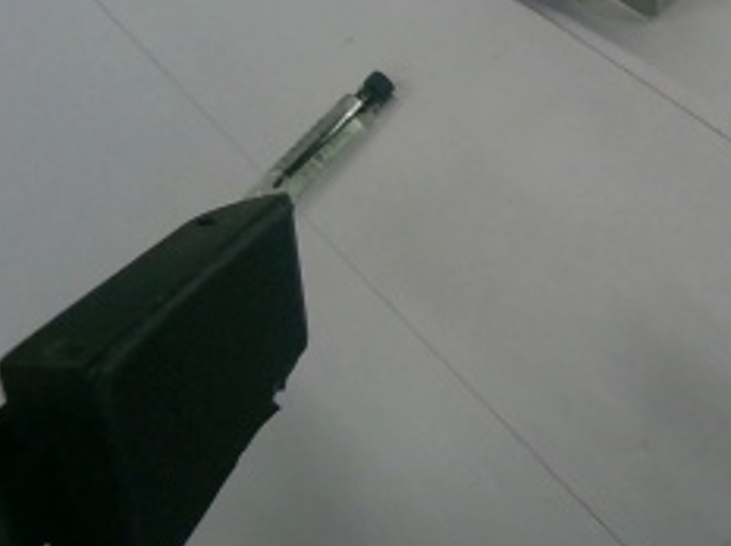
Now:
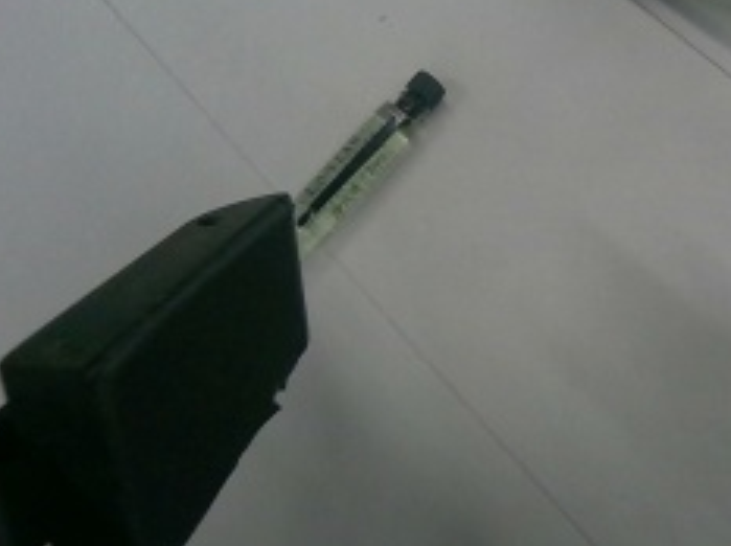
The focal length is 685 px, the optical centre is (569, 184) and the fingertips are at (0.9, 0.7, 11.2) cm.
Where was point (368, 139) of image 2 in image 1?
[332, 124]
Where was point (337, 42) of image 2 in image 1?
[312, 58]
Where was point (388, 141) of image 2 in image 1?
[348, 125]
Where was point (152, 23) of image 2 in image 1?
[168, 53]
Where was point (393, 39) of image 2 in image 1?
[356, 54]
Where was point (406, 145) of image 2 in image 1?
[361, 128]
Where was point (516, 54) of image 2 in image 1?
[452, 60]
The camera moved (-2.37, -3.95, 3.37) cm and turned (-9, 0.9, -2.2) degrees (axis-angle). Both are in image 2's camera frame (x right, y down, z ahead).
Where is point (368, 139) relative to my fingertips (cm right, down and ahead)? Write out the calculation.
Same point in image 1: (332, 124)
Lens distortion: small
Without the rotation = (332, 124) rotated by (9, -0.9, 2.2) degrees = (318, 3)
Parallax in y = 3 - 139 = -136 px
Pixels from centre = 3 - 184 = -181 px
Depth = (focal length × move down - pixels from centre × move ahead) / parallax = (685 × (-3.95) - (-181) × 3.37) / (-136) = (-2705.75 - (-609.97)) / (-136) = -2095.78 / (-136) = 15.4 cm
Right of the camera = (x - centre x) × depth / focal length = (368 - 569) × 15.4 / 685 = -4.5 cm
Down from the camera = (y - centre y) × depth / focal length = (139 - 184) × 15.4 / 685 = -1.0 cm
Offset = (right, down, depth) - fingertips = (-4.5, -1.0, 15.4) - (0.9, 0.7, 11.2) = (-5.4, -1.7, 4.2) cm
Between the fingers? no
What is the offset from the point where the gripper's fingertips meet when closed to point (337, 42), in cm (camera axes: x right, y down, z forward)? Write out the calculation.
Same point in image 1: (312, 58)
Lens distortion: small
Without the rotation = (312, 58) rotated by (9, -0.9, 2.2) degrees = (295, -69)
Parallax in y = -69 - 42 = -111 px
Pixels from centre = -69 - 184 = -253 px
Depth = (focal length × move down - pixels from centre × move ahead) / parallax = (685 × (-3.95) - (-253) × 3.37) / (-111) = (-2705.75 - (-852.61)) / (-111) = -1853.14 / (-111) = 16.7 cm
Right of the camera = (x - centre x) × depth / focal length = (337 - 569) × 16.7 / 685 = -5.7 cm
Down from the camera = (y - centre y) × depth / focal length = (42 - 184) × 16.7 / 685 = -3.5 cm
Offset = (right, down, depth) - fingertips = (-5.7, -3.5, 16.7) - (0.9, 0.7, 11.2) = (-6.6, -4.2, 5.5) cm
Between the fingers? no
